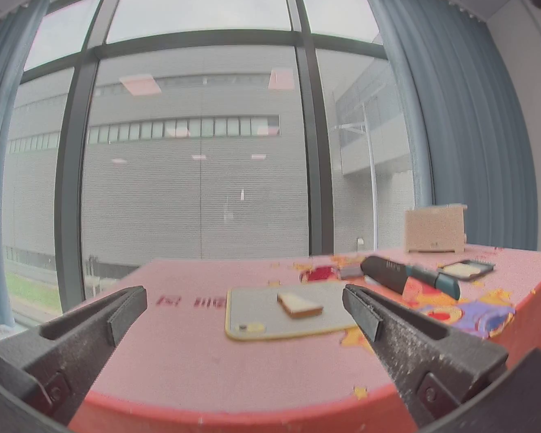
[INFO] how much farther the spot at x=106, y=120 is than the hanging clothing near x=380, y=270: no hanging clothing in this image
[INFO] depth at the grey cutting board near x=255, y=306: 15 inches
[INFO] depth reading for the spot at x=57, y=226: 33 inches
